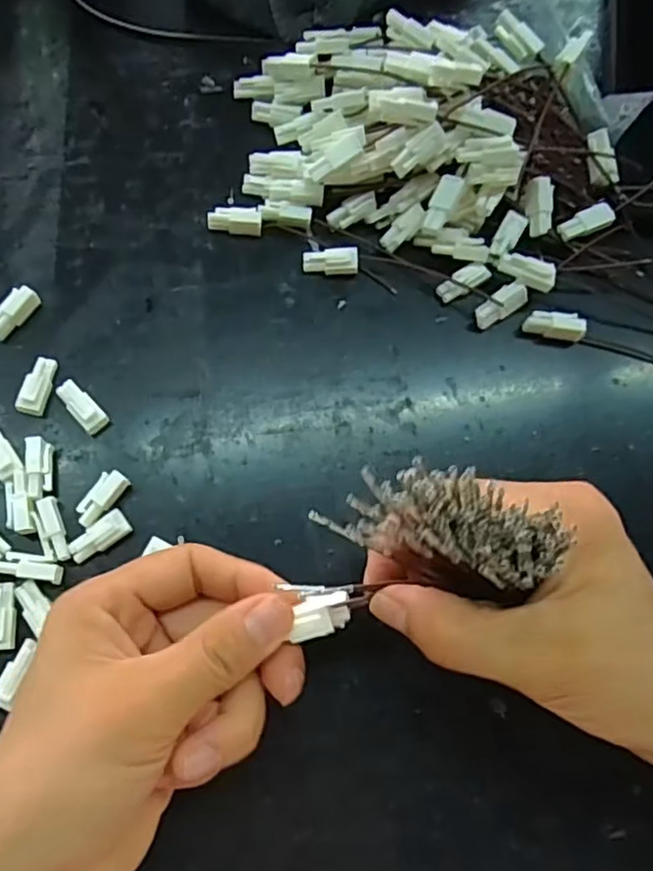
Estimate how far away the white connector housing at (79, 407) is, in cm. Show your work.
Opposite edges: (61, 384), (103, 430)
Physical size ≈ 2.6 cm
Apparent size = √((103 − 61)² + (430 − 384)²) = 62 px
Focal length ≈ 640 px
Distance from the camera = focal length × physical size ÷ apparent size = 640 × 2.6 ÷ 62 = 26.8 cm
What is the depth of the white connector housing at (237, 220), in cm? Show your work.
Opposite edges: (207, 221), (262, 222)
Physical size ≈ 2.6 cm
Apparent size = √((262 − 207)² + (222 − 221)²) = 55 px
Distance from the camera = focal length × physical size ÷ apparent size = 640 × 2.6 ÷ 55 = 30.3 cm
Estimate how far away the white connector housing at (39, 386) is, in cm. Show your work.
Opposite edges: (47, 357), (27, 414)
Physical size ≈ 2.6 cm
Apparent size = √((47 − 27)² + (414 − 357)²) = 60 px
Distance from the camera = focal length × physical size ÷ apparent size = 640 × 2.6 ÷ 60 = 27.7 cm
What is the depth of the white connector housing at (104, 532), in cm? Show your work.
Opposite edges: (70, 557), (125, 518)
Physical size ≈ 2.7 cm
Apparent size = √((125 − 70)² + (557 − 518)²) = 67 px
Distance from the camera = focal length × physical size ÷ apparent size = 640 × 2.7 ÷ 67 = 25.8 cm
